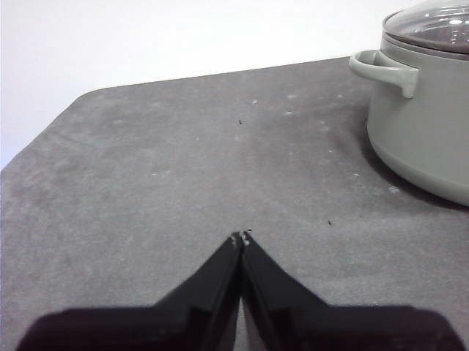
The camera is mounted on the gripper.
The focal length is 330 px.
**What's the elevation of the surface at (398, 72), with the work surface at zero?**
11.2 cm.

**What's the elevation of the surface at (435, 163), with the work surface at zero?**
3.7 cm.

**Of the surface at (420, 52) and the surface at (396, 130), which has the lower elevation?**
The surface at (396, 130).

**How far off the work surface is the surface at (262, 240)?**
0.0 cm.

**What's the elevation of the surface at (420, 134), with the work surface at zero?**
5.9 cm.

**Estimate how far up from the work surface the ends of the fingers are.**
12.4 cm.

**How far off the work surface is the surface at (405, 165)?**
2.1 cm.

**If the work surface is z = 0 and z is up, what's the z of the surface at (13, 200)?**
0.0 cm.

